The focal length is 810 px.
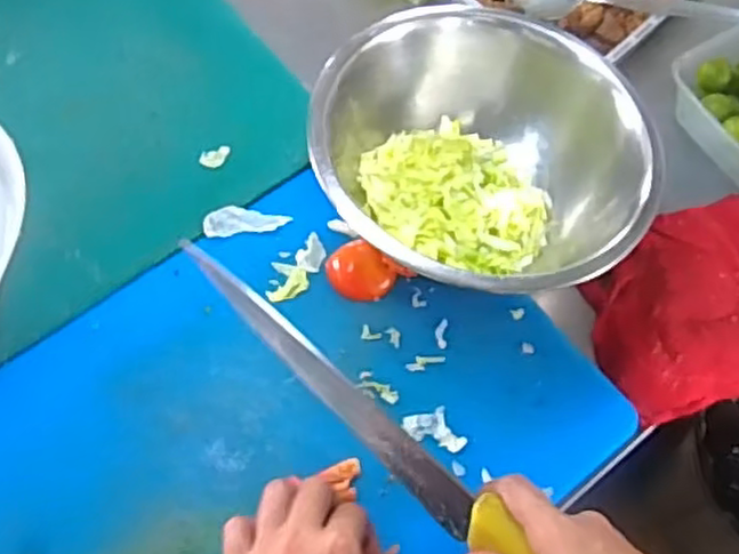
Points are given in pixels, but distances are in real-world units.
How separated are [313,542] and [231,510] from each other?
0.362ft

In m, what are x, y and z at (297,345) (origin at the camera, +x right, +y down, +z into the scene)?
(-0.043, 0.041, 0.492)

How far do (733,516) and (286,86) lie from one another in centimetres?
71.6

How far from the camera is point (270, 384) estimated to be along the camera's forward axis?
55.9cm

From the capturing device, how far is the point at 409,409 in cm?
54.7

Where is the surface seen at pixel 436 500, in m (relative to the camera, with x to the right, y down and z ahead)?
(0.039, 0.129, 0.474)

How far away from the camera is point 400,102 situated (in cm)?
55.4

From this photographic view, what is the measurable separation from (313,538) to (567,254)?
0.28 meters

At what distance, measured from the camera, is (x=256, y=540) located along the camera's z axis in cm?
45.4

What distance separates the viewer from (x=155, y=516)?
52.4cm

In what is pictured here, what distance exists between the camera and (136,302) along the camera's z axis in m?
0.58

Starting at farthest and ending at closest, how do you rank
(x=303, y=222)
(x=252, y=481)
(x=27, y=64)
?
(x=27, y=64), (x=303, y=222), (x=252, y=481)

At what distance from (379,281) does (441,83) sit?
14.5cm

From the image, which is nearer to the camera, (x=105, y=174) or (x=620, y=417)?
(x=620, y=417)

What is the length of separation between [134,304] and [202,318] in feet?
0.16

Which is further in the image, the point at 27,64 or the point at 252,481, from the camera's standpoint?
the point at 27,64

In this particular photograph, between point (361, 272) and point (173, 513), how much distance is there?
201 mm

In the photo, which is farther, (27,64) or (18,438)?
(27,64)

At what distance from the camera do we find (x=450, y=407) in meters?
0.55

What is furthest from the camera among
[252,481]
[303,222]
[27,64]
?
[27,64]

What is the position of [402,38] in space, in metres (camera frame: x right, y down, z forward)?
(0.022, -0.156, 0.525)

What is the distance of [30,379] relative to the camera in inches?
22.04

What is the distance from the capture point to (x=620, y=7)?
63.2cm
